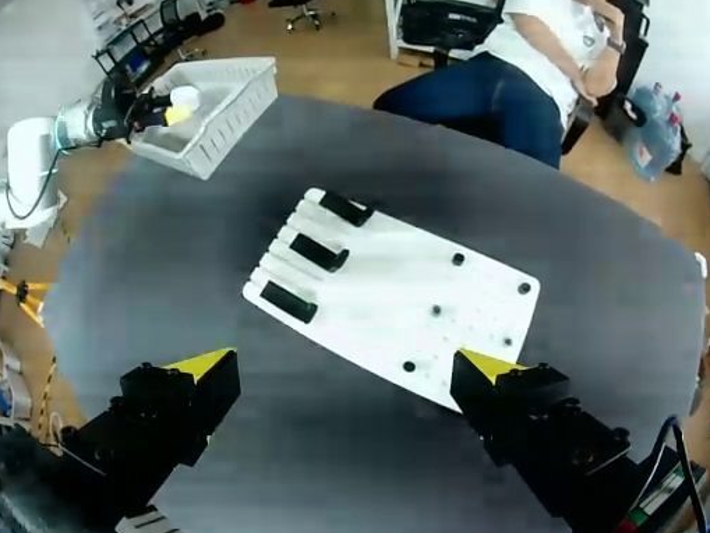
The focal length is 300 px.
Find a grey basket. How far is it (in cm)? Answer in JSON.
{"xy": [225, 101], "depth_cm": 37.4}
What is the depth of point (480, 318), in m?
0.273
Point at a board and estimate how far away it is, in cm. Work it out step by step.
Position in the image: (399, 297)
Edges: (361, 366), (422, 229)
Apparent size = sqrt((422 - 361)^2 + (366 - 229)^2) = 150 px
True size ≈ 15.9 cm
Distance = focal length * true size / apparent size = 300 * 15.9 / 150 = 31.8 cm
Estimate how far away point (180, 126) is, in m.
0.503
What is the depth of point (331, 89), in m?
1.626
